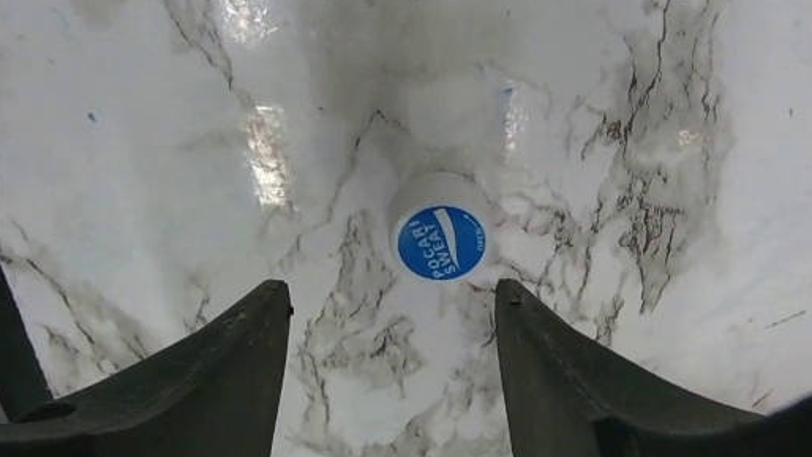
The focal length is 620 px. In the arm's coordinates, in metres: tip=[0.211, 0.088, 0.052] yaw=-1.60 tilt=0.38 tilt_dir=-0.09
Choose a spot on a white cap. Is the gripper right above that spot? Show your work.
White cap: pixel (439, 212)
Spot straight below the gripper: (390, 236)
Gap right in the picture ≈ 0.013 m
Gap up in the picture ≈ 0.007 m
Picture right, in the arm's axes = (cos(yaw), sin(yaw)) = (cos(-1.60), sin(-1.60)) = (-0.029, -1.000)
Picture up, in the arm's axes = (-sin(yaw), cos(yaw)) = (1.000, -0.029)
Move = gap right × picture right + gap up × picture up = 0.013 × (-0.029, -1.000) + 0.007 × (1.000, -0.029) = (0.007, -0.013) m
New position = tip + move = (0.211, 0.088) + (0.007, -0.013) = (0.218, 0.075) m
Length of the move = √(0.007² + (-0.013)²) = 0.015 m
Lined up (within 0.02 m)? 0.015 < 0.02, so yes
